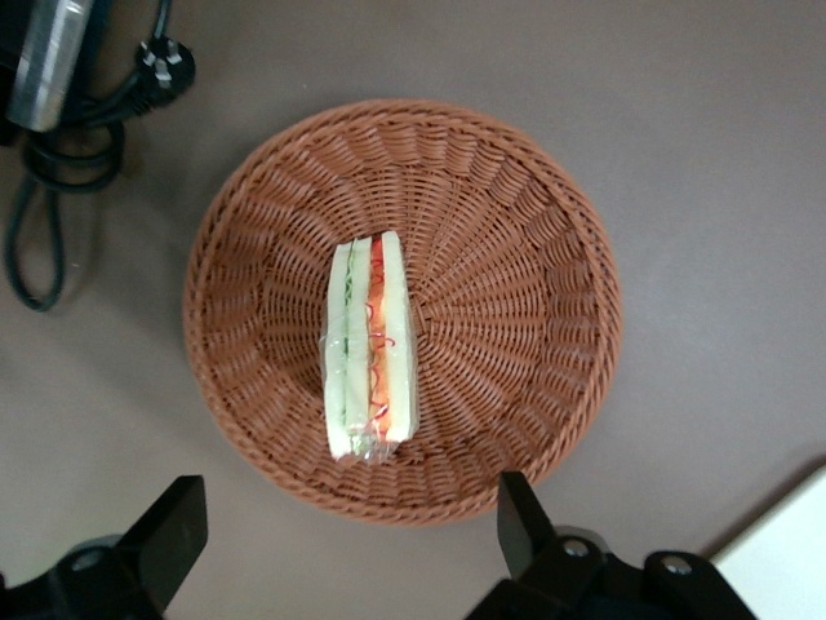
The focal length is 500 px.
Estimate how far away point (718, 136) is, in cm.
35.4
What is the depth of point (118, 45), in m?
0.352
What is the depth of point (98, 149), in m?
0.367
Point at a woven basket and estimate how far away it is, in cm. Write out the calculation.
Location: (514, 293)
Edges: (185, 312), (620, 312)
Size in pixels = 620 - 185 = 435 px
Actual size ≈ 28.8 cm
Depth = focal length × actual size / size in pixels = 500 × 28.8 / 435 = 33.1 cm
